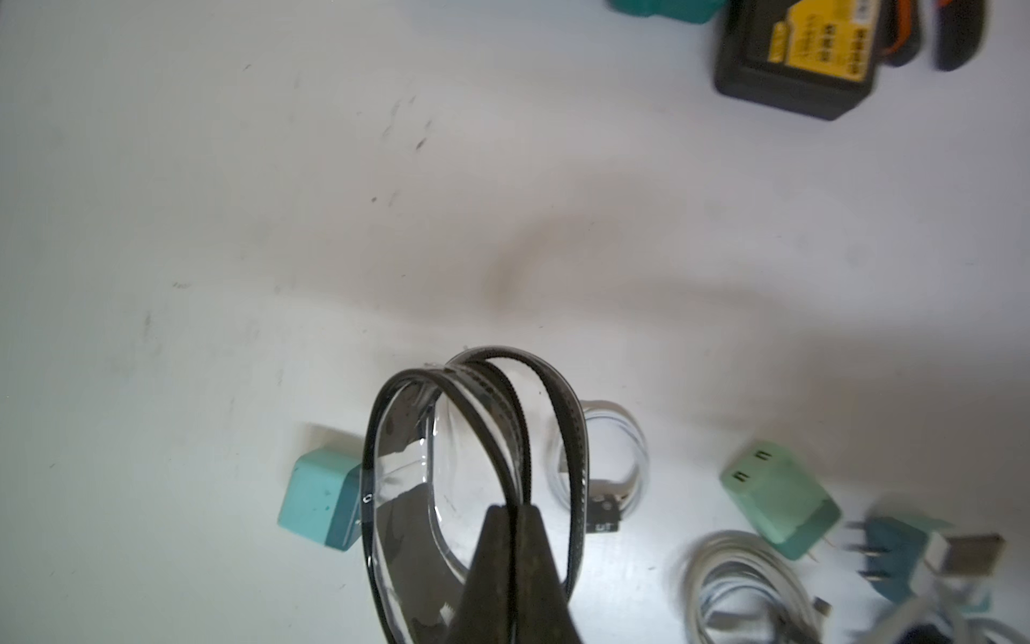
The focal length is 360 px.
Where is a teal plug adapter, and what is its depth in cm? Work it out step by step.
Location: (792, 513)
Edge pixels: (751, 524), (808, 472)
Size in the image = sqrt((808 - 751)**2 + (524 - 472)**2) = 77 px
Physical size ~ 4.2 cm
Distance from the camera = focal length * physical size / size in the image = 360 * 4.2 / 77 = 19.6 cm
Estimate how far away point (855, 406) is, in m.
0.227
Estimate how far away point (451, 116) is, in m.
0.242
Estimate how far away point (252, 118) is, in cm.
24.6
